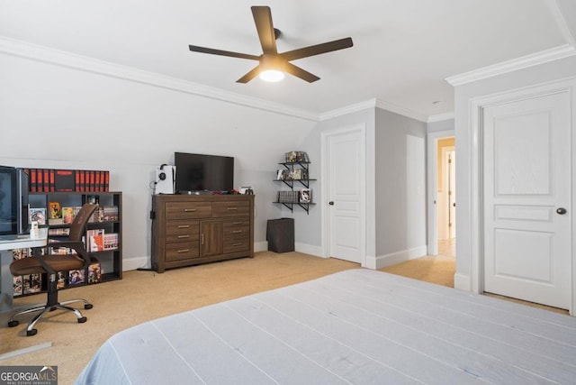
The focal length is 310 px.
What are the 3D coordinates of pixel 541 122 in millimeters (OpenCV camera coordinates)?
(2453, -680, 2973)

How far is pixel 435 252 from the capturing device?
5246 mm

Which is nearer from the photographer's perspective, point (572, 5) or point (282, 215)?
point (572, 5)

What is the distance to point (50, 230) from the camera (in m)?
3.37

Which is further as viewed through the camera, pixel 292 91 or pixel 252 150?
pixel 252 150

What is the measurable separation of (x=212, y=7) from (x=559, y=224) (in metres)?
3.54

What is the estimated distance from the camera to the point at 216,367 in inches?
36.6

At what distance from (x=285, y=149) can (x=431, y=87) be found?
8.35 ft

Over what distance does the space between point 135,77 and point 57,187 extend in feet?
4.88

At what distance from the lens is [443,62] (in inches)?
121

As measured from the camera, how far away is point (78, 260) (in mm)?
2654

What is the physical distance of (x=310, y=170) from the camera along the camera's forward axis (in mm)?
5301

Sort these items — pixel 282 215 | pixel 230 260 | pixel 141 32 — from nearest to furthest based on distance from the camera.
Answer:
pixel 141 32 → pixel 230 260 → pixel 282 215

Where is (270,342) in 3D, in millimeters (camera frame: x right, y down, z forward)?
(-62, 526, 1082)

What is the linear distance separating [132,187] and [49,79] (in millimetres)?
1587

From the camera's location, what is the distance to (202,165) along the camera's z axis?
15.1ft

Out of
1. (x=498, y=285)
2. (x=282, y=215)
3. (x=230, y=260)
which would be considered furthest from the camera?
(x=282, y=215)

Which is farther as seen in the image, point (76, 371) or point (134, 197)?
point (134, 197)

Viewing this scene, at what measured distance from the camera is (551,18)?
7.58 feet

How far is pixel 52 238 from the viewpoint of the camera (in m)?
3.40

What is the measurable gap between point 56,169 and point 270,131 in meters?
2.86

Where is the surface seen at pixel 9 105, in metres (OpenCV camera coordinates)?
(-2.76, -0.87, 3.04)

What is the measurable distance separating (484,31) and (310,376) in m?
2.88
